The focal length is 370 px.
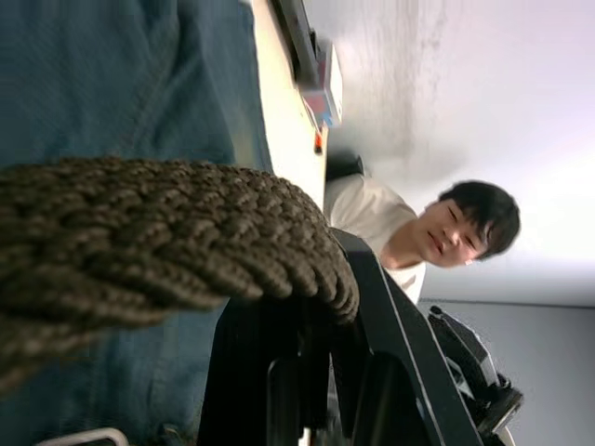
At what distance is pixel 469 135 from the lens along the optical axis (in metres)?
0.859

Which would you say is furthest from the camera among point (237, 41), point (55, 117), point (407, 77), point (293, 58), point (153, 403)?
point (407, 77)

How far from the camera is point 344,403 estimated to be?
0.211 ft

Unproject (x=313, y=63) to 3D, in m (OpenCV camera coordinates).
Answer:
(0.024, -0.232, 0.534)

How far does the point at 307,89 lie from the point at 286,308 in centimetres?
55.3

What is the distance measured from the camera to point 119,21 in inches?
7.09

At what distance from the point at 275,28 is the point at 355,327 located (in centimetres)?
50.6

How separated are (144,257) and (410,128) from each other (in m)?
0.890

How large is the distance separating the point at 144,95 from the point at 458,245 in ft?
2.647

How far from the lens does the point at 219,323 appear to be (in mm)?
68

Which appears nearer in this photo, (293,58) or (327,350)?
(327,350)

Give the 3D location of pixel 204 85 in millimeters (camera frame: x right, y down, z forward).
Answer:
(-60, -89, 238)

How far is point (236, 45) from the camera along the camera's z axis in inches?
11.68

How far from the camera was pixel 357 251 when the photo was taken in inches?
2.99

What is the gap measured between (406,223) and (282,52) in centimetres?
55.1

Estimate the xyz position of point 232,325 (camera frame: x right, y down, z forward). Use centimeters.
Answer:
(-1.2, 1.8, 6.6)

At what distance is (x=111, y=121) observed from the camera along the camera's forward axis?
0.177 m

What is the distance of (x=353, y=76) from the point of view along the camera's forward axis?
2.410ft

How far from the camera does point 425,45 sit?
646mm

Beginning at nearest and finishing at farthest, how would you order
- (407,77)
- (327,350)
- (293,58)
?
(327,350) → (293,58) → (407,77)

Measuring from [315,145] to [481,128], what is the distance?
42.1 centimetres

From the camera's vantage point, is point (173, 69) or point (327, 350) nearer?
point (327, 350)

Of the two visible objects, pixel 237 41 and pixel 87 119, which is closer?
pixel 87 119
